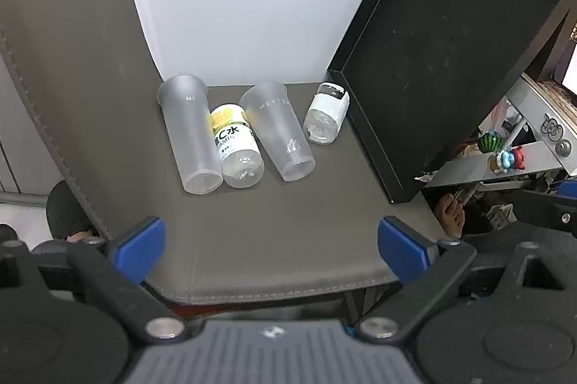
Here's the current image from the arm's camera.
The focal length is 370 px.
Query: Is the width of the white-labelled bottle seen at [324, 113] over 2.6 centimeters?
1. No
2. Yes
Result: 2
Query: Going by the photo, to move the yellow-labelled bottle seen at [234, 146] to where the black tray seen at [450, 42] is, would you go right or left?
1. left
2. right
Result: 2
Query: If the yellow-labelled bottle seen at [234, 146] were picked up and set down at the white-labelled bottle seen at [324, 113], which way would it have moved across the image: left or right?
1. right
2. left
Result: 1
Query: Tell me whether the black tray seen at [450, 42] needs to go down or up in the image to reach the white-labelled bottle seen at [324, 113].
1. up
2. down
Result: 2
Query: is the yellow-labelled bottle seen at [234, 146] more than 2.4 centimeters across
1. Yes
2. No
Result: 1
